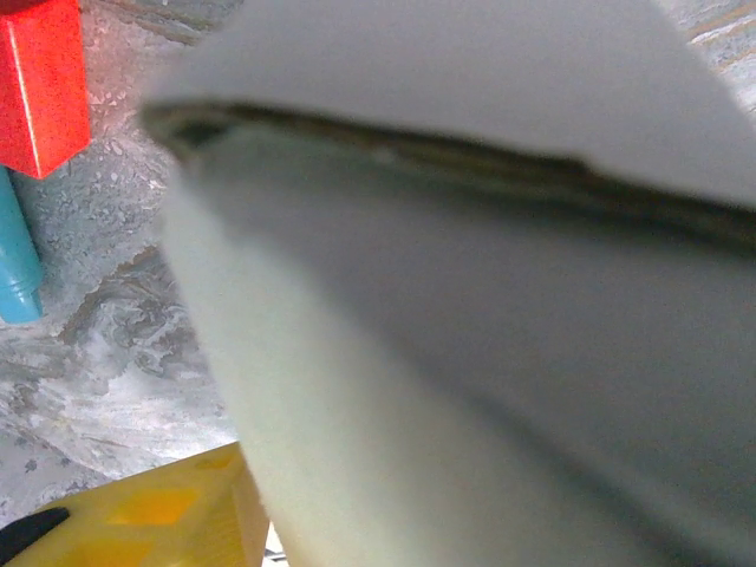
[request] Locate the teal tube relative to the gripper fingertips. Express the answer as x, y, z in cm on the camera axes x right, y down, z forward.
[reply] (-17.9, -4.7, 13.2)
